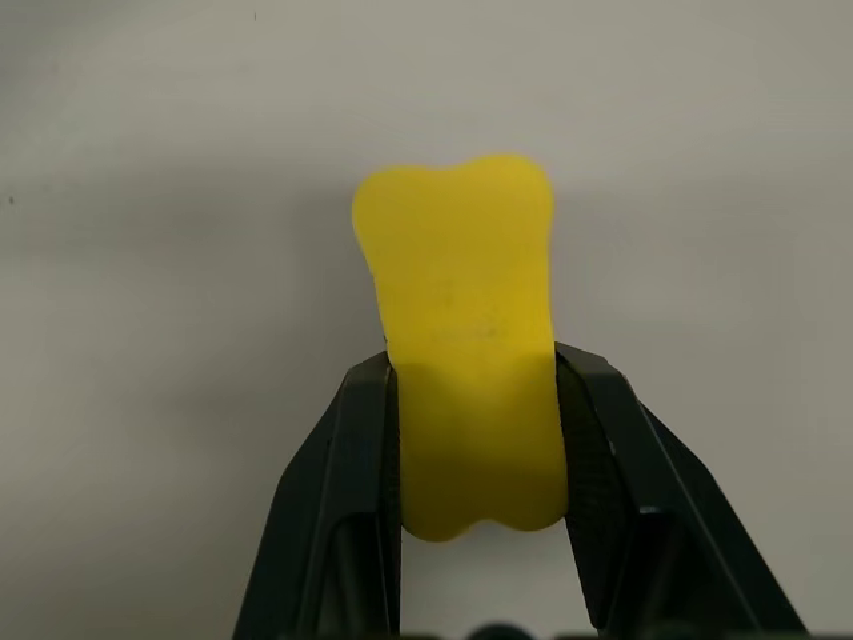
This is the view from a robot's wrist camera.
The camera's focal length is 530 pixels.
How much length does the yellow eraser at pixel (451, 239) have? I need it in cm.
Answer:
Roughly 5.8 cm.
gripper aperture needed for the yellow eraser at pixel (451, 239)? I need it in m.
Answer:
Roughly 0.027 m.
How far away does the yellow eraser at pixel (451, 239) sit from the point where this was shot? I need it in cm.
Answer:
Roughly 8.9 cm.
